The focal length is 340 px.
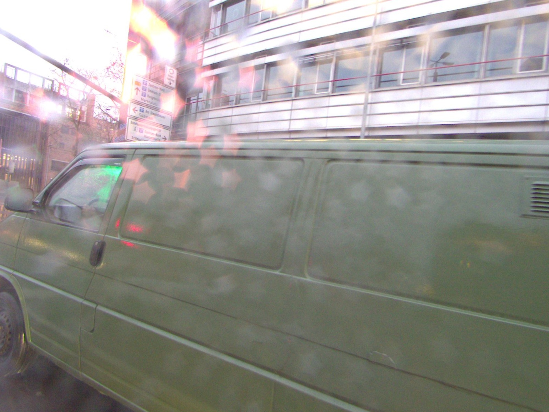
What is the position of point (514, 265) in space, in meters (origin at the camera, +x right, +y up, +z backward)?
(0.73, -0.18, -1.06)

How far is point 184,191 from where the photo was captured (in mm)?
1942

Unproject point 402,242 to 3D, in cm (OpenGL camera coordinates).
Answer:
(45, -13, -121)

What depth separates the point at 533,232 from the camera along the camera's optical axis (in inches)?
42.5

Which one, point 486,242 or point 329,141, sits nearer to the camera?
point 486,242

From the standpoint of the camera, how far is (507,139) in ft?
4.29

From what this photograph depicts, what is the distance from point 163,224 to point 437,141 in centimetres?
139

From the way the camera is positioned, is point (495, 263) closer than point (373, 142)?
Yes

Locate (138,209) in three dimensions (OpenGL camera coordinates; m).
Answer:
(-0.83, -0.02, -2.02)

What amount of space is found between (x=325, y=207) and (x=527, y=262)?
68 cm

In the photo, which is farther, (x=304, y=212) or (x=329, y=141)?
(x=329, y=141)

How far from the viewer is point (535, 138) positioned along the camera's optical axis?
1.23 meters

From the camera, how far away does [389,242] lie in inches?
52.4

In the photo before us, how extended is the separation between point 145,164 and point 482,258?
1.83 meters

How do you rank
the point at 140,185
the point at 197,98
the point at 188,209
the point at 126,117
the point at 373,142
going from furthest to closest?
1. the point at 126,117
2. the point at 140,185
3. the point at 197,98
4. the point at 188,209
5. the point at 373,142

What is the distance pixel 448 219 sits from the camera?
1183 millimetres

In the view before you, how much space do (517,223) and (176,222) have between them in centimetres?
147

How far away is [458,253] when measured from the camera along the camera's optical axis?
114 cm

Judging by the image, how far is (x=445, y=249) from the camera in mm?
1157

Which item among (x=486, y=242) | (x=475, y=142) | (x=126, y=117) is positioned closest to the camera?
(x=486, y=242)

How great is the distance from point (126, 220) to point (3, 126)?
6641 cm

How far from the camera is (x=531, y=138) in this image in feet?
4.06

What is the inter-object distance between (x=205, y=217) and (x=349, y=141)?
76 cm
